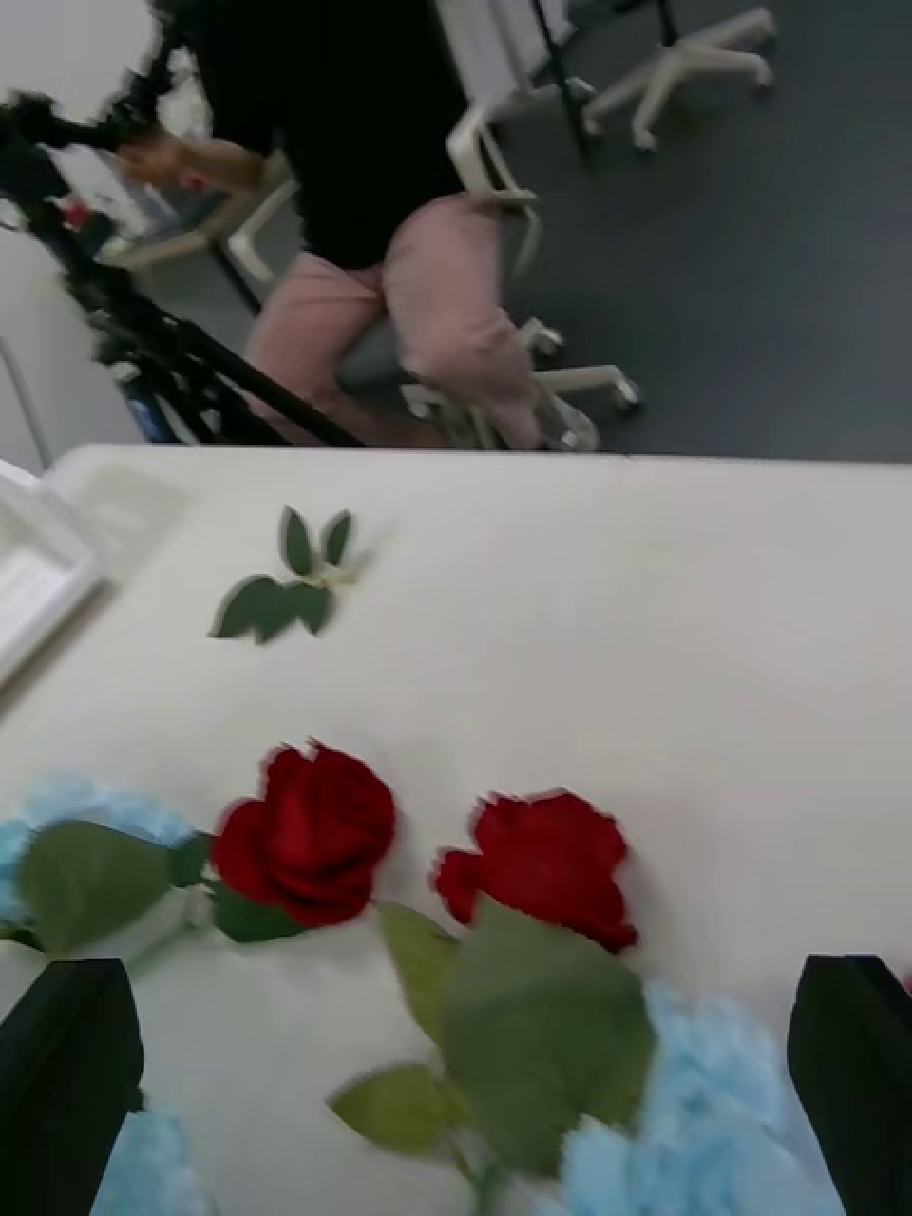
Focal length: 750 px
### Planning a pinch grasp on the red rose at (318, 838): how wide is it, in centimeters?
Something like 7.5 cm.

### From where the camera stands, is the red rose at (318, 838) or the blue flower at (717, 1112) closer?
The blue flower.

